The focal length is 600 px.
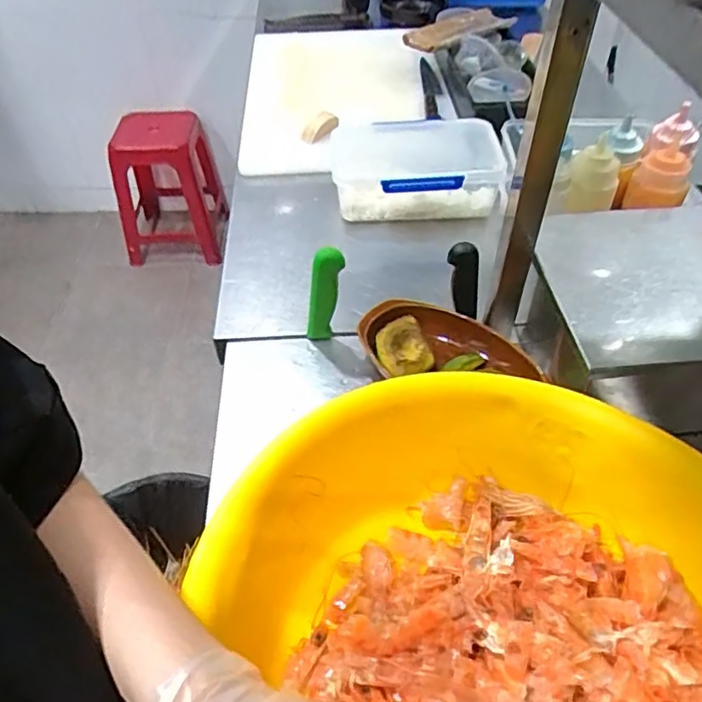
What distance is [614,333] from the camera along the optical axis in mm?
562

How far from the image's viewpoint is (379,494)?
0.554m

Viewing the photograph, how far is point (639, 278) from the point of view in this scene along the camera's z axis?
633mm

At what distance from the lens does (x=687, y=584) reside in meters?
0.473

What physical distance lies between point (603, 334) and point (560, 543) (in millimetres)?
197

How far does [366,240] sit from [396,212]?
0.064m

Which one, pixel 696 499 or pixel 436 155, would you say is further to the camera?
pixel 436 155

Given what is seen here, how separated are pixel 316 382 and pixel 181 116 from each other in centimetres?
148.9

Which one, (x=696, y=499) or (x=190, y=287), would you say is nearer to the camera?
(x=696, y=499)

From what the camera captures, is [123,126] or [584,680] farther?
[123,126]

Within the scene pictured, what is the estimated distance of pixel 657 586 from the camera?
18.74 inches

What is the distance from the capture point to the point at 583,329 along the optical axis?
56.5 cm

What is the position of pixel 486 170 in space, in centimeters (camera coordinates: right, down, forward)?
(18.7, -24.8, 82.5)

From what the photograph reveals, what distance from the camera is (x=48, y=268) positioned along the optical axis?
2.194m

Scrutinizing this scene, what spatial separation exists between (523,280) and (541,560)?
328 mm

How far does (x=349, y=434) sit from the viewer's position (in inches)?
20.36

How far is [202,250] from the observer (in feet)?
6.442

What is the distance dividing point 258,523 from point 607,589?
28.8 cm

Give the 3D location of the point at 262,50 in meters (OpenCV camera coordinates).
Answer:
(-0.180, -0.614, 1.225)

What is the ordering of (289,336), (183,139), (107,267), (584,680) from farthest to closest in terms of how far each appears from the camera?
(107,267)
(183,139)
(289,336)
(584,680)

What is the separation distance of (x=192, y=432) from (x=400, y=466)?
3.755 feet

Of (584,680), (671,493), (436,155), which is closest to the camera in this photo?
(584,680)

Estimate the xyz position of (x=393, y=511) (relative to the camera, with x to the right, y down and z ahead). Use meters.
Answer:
(0.040, 0.151, 0.564)
